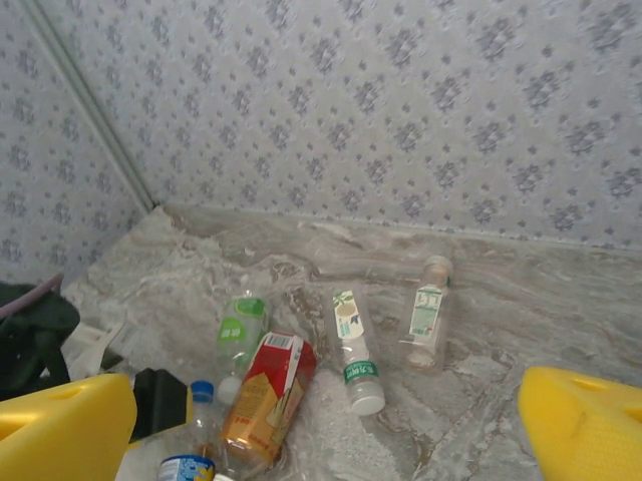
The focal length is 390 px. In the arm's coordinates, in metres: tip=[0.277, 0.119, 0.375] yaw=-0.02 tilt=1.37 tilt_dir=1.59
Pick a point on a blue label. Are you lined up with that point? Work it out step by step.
Blue label: at (188, 466)
Where the gripper would land, going straight down: below the image
Gap right in the image ~ -0.202 m
Gap up in the image ~ 0.122 m
Image right, in the arm's axes = (cos(yaw), sin(yaw)) = (cos(-0.02), sin(-0.02)) = (1.000, -0.020)
Image up, in the arm's axes = (-sin(yaw), cos(yaw)) = (0.020, 1.000)
Move = gap right * image right + gap up * image up = -0.202 * (1.000, -0.020) + 0.122 * (0.020, 1.000) = (-0.200, 0.126) m
New position = tip + move = (0.277, 0.119) + (-0.200, 0.126) = (0.077, 0.245) m
Length of the move = sqrt((-0.200)**2 + 0.126**2) = 0.236 m
Lined up (within 0.02 m)? 0.236 >= 0.02, so no
